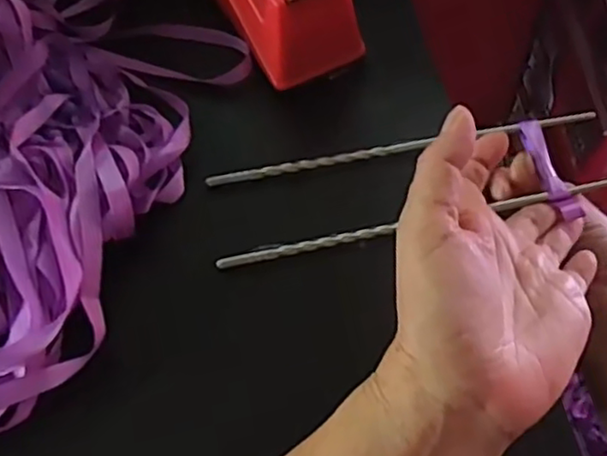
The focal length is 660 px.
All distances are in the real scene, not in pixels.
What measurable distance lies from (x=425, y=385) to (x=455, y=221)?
62 millimetres

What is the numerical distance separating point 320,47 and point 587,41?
0.347m

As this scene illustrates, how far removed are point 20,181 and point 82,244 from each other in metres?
0.052

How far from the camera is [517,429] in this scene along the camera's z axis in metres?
0.241

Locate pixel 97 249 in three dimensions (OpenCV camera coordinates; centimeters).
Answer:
(-9.7, 0.9, 32.9)

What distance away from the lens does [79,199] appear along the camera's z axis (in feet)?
1.090

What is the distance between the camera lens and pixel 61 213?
0.330 m

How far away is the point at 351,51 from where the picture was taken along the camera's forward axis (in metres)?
0.379

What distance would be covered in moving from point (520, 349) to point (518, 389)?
0.053ft

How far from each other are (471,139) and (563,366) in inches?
3.77

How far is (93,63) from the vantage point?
16.14 inches

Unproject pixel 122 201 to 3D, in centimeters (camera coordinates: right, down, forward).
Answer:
(-8.6, -1.4, 33.0)

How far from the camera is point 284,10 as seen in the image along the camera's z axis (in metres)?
0.341

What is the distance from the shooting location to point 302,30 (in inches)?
14.00

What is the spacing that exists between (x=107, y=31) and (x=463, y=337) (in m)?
0.312

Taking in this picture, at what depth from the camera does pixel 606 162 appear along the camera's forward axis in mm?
622

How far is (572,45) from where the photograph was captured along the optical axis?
0.626 m

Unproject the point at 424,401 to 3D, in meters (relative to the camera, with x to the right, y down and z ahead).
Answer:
(0.043, 0.060, 0.234)
